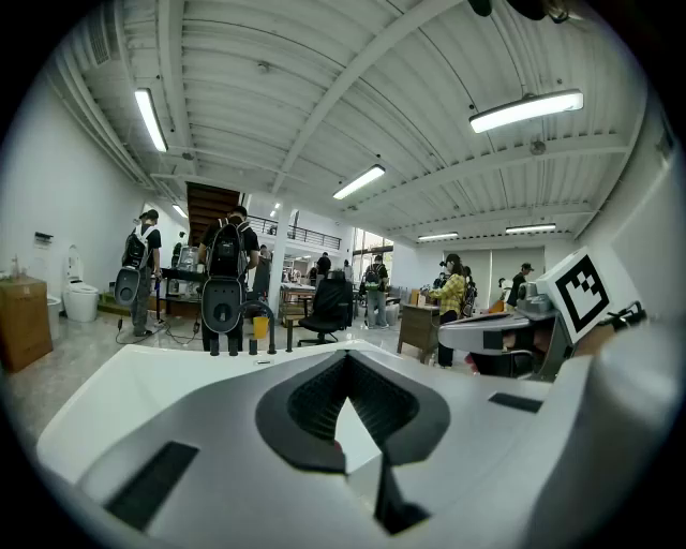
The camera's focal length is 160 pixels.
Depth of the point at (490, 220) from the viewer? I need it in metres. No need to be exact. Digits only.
2.77
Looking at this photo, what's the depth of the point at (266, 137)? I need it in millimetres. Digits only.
1745
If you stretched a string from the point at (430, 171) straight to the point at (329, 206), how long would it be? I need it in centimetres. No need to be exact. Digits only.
247
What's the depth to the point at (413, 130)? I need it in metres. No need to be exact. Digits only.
1.46
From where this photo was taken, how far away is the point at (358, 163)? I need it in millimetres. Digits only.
2252
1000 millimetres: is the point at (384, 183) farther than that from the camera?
Yes.
